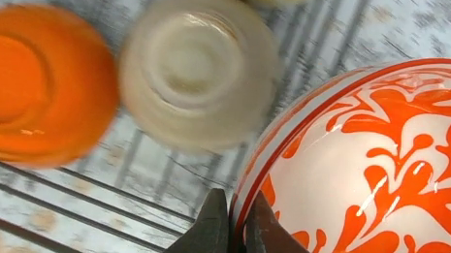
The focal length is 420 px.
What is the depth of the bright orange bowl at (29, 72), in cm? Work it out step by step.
Real size: about 10.4 cm
Edge pixels: (31, 5), (31, 167)
Size in pixels = 167 - 5 = 162 px
Distance = focal length * real size / size in pixels = 420 * 10.4 / 162 = 27.0 cm
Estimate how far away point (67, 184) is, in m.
0.332
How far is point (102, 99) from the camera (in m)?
0.269
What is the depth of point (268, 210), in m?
0.119
